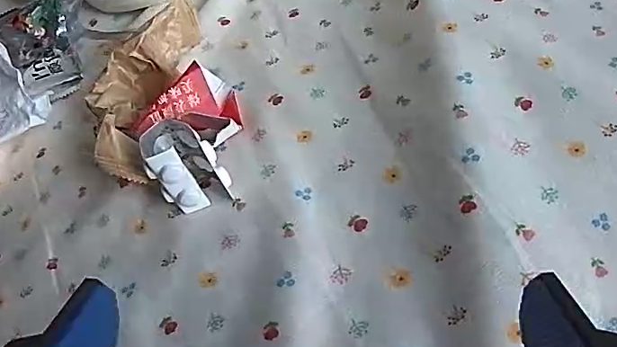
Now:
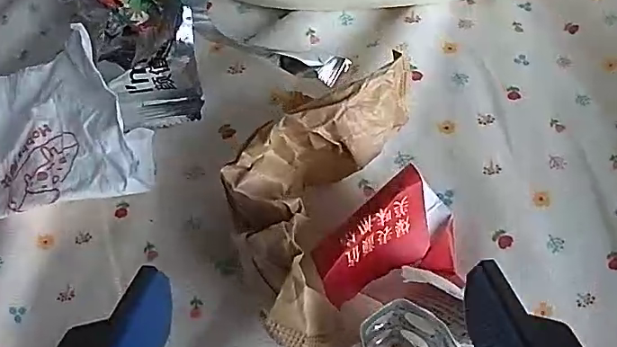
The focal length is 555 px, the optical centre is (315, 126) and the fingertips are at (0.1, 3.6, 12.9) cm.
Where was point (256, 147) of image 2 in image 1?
[104, 78]
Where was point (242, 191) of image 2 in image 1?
[99, 106]
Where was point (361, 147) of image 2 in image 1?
[165, 61]
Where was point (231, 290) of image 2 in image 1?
[102, 175]
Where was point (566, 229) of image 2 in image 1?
[325, 83]
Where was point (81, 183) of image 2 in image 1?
[8, 135]
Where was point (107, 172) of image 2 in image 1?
[20, 118]
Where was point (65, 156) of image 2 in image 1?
out of view
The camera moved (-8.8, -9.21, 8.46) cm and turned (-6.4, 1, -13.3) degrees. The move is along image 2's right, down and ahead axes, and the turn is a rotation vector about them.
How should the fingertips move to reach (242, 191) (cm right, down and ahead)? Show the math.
In image 1: (99, 106)
Lens distortion: small
Corrected for the turn = (99, 106) rotated by (6.4, -1, 13.3) degrees = (102, -8)
Shift in y = -8 - 191 = -199 px
Pixels from centre = -8 - 126 = -134 px
Depth = (focal length · move down - pixels from centre · move ahead) / shift = (555 · (-9.21) - (-134) · 8.46) / (-199) = (-5111.55 - (-1133.64)) / (-199) = -3977.91 / (-199) = 20.0 cm
Right of the camera = (x - centre x) · depth / focal length = (242 - 315) · 20.0 / 555 = -2.6 cm
Down from the camera = (y - centre y) · depth / focal length = (191 - 126) · 20.0 / 555 = 2.3 cm
From the fingertips = (right, down, depth) - fingertips = (-2.6, 2.3, 20.0) - (0.1, 3.6, 12.9) = (-2.7, -1.3, 7.1) cm
Would closing now pinch that exact spot? no
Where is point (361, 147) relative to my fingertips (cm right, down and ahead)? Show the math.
In image 1: (165, 61)
Lens distortion: small
Corrected for the turn = (165, 61) rotated by (6.4, -1, 13.3) degrees = (178, -38)
Shift in y = -38 - 147 = -185 px
Pixels from centre = -38 - 126 = -164 px
Depth = (focal length · move down - pixels from centre · move ahead) / shift = (555 · (-9.21) - (-164) · 8.46) / (-185) = (-5111.55 - (-1387.44)) / (-185) = -3724.11 / (-185) = 20.1 cm
Right of the camera = (x - centre x) · depth / focal length = (361 - 315) · 20.1 / 555 = 1.7 cm
Down from the camera = (y - centre y) · depth / focal length = (147 - 126) · 20.1 / 555 = 0.8 cm
From the fingertips = (right, down, depth) - fingertips = (1.7, 0.8, 20.1) - (0.1, 3.6, 12.9) = (1.6, -2.8, 7.2) cm
Would closing now pinch that exact spot? no
